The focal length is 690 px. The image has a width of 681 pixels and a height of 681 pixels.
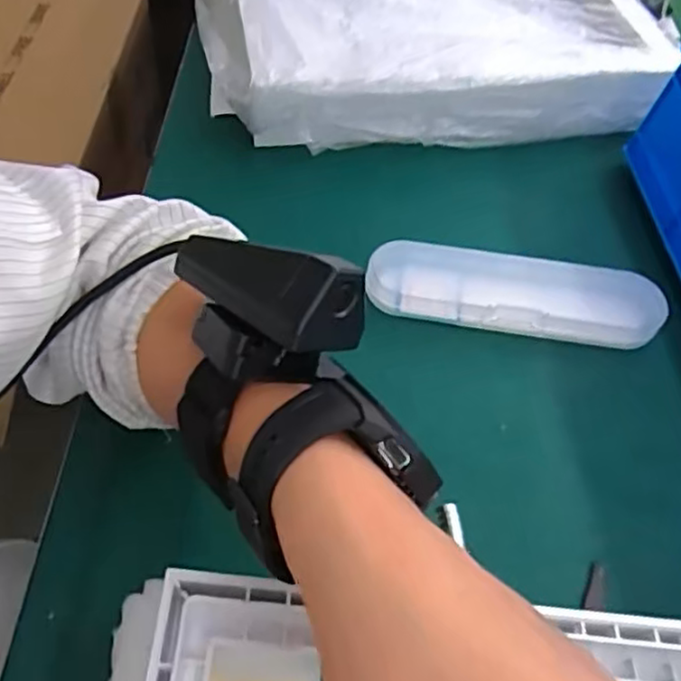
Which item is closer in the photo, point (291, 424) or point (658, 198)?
point (291, 424)

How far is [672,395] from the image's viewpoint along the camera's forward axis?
0.42 meters

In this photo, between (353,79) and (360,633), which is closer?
(360,633)

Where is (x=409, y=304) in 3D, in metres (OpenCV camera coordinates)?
(0.041, -0.023, 0.423)

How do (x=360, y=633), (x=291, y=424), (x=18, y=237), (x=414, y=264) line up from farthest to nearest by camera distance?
(x=414, y=264), (x=18, y=237), (x=291, y=424), (x=360, y=633)

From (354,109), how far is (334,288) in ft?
0.94

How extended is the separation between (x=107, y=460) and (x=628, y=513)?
27.1cm

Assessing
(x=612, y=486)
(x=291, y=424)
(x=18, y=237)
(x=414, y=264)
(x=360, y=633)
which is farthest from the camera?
(x=414, y=264)

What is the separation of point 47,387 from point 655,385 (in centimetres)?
34.1

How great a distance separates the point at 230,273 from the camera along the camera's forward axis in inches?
9.35

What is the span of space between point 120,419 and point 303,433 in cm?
14.5

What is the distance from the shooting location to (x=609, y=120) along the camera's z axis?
0.52 m

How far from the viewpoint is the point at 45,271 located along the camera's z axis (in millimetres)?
278

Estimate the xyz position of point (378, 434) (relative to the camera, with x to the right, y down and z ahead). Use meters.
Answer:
(0.011, 0.028, 0.215)

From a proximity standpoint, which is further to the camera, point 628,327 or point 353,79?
point 353,79

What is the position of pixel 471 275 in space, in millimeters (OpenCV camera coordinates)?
(80, -42, 434)

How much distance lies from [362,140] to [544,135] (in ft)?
0.46

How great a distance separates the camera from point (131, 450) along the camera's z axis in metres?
0.35

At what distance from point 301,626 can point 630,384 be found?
9.73 inches

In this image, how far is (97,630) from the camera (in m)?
0.31

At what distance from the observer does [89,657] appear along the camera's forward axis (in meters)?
0.30

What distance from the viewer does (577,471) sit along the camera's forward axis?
1.265 feet

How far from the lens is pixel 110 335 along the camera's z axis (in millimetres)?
287
